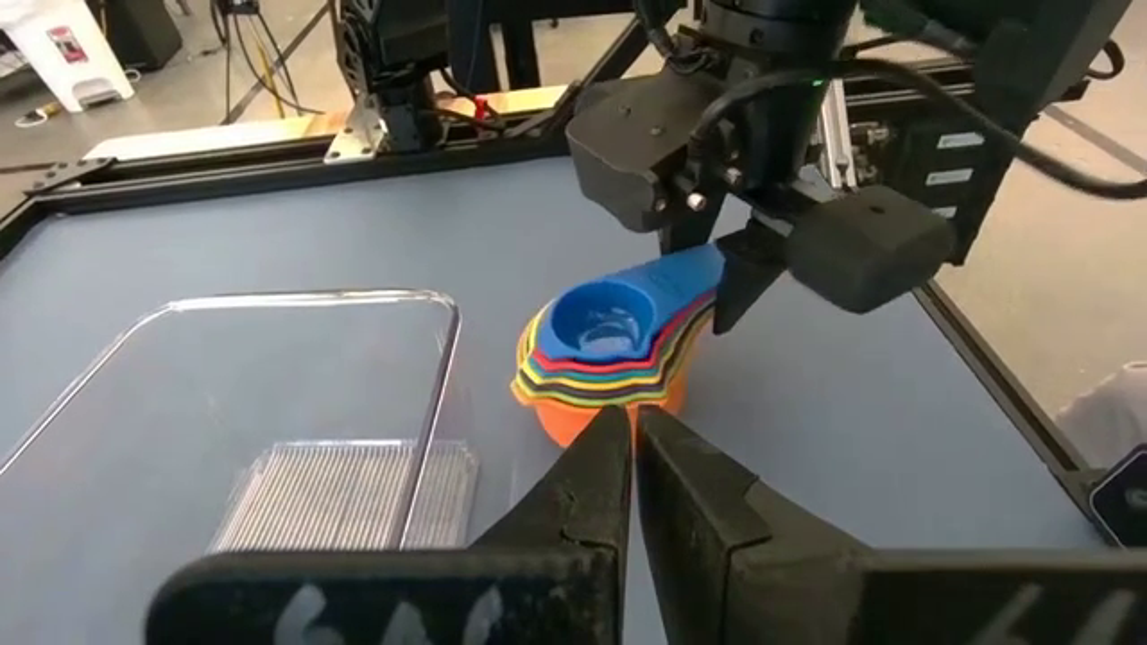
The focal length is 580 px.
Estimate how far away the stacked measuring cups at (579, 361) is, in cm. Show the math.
Physical span ≈ 10.4 cm
Endpoints: (510, 385), (706, 320)
Span in pixels = sqrt((706 - 510)^2 + (385 - 320)^2) = 206 px
Depth = focal length * physical span / span in pixels = 580 * 10.4 / 206 = 29.3 cm
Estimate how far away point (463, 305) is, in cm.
40.3
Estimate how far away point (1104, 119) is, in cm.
213.1
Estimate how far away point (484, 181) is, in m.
0.53
